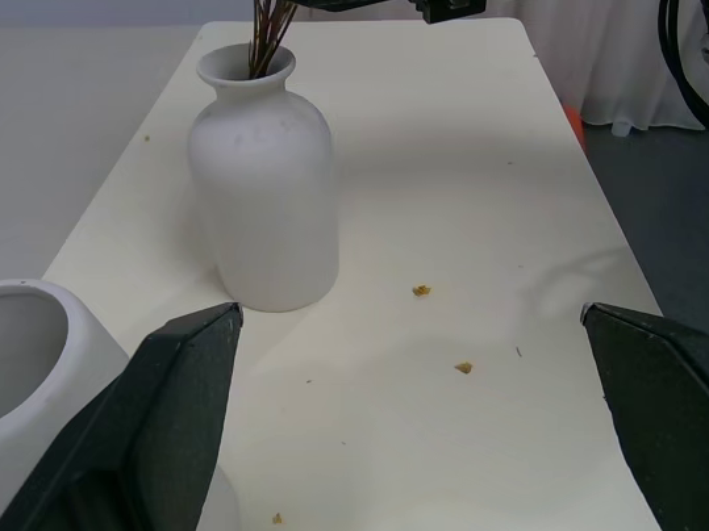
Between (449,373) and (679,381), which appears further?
(449,373)

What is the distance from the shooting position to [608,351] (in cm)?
9.3

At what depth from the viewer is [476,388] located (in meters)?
0.267

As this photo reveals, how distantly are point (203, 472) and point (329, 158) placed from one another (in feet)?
0.689

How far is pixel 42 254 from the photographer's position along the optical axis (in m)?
0.355

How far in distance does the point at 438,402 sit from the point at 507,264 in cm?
11.2

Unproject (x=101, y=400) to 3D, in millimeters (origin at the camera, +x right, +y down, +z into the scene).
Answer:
(-33, 18, 66)

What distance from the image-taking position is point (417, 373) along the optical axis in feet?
0.905

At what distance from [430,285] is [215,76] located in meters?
0.169

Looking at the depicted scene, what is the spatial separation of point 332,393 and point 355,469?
4.4cm

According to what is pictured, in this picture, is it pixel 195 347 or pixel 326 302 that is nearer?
pixel 195 347

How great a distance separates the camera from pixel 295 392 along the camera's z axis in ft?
0.893

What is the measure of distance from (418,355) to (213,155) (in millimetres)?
148

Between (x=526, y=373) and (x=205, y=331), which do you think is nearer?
(x=205, y=331)

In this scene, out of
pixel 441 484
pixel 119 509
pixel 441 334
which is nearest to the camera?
pixel 119 509

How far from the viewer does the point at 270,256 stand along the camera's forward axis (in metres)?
0.277

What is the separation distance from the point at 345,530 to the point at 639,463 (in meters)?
0.170

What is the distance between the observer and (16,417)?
116 mm

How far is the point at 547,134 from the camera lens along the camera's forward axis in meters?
0.434

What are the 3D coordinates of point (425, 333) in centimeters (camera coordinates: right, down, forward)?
(4.1, 3.9, 29.5)

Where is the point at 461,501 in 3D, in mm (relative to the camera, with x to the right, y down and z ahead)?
(48, 106, 227)

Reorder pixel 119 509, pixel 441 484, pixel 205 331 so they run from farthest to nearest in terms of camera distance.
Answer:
pixel 441 484
pixel 205 331
pixel 119 509

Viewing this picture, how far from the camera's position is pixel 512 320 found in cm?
29.8
